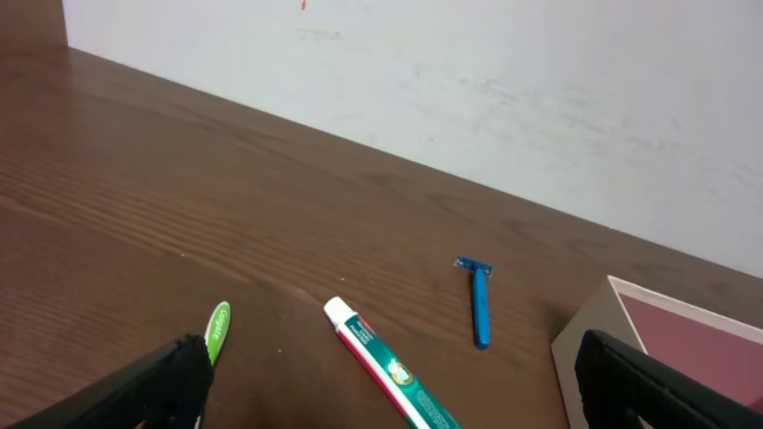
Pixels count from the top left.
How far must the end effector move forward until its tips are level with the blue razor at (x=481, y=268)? 268 millimetres
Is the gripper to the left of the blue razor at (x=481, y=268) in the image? Yes
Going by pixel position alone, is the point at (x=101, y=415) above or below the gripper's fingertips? Below
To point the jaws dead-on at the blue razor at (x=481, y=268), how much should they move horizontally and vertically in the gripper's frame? 100 millimetres to the right and 155 millimetres down
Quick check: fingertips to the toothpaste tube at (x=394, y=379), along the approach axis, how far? 116 millimetres
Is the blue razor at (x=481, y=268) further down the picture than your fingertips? No
